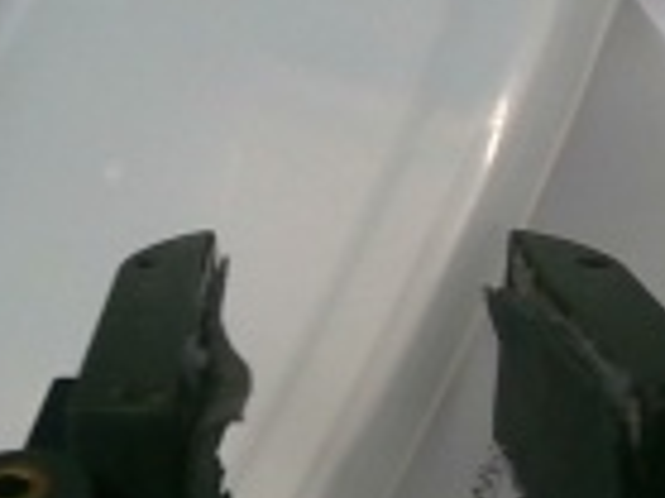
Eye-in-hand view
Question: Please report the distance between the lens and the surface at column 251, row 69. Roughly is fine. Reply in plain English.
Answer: That's 13cm.

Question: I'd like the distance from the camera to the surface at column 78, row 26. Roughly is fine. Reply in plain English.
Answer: Around 17cm.

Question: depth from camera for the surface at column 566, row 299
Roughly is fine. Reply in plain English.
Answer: The camera is 8cm from the surface at column 566, row 299.

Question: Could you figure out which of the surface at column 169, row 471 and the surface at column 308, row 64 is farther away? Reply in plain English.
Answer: It's the surface at column 308, row 64.

